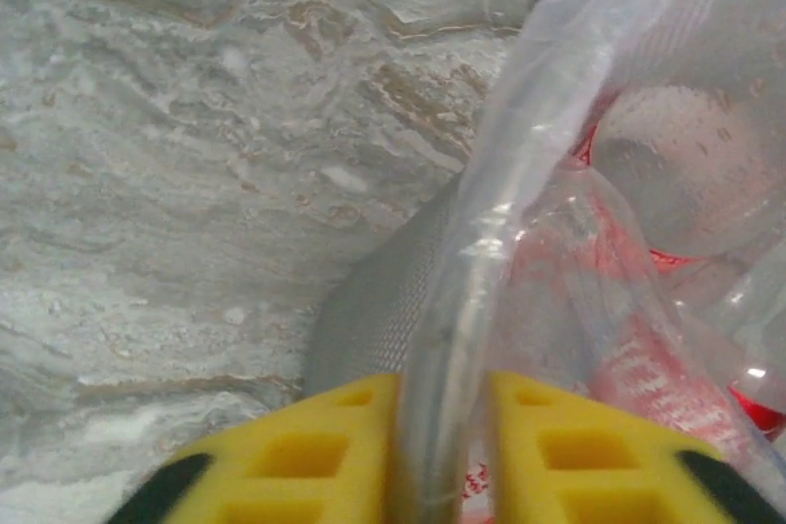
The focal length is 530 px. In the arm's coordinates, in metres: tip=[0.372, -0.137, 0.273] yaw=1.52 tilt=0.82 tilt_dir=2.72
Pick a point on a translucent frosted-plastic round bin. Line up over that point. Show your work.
Translucent frosted-plastic round bin: at (461, 245)
Where the gripper would land: (292, 378)
Gap right in the picture ≈ -0.006 m (measured parallel to the ground, though from here the point appears right of the landing spot)
Gap up in the picture ≈ 0.022 m
Picture right, in the arm's axes = (cos(yaw), sin(yaw)) = (cos(1.52), sin(1.52)) = (0.051, 0.999)
Picture up, in the arm's axes = (-sin(yaw), cos(yaw)) = (-0.999, 0.051)
Move = gap right × picture right + gap up × picture up = -0.006 × (0.051, 0.999) + 0.022 × (-0.999, 0.051) = (-0.022, -0.005) m
Goal = tip + move = (0.372, -0.137) + (-0.022, -0.005) = (0.350, -0.142) m
Distance to move = √((-0.022)² + (-0.005)²) = 0.023 m
Lined up to begin with (within 0.02 m)? 0.023 ≥ 0.02, so no
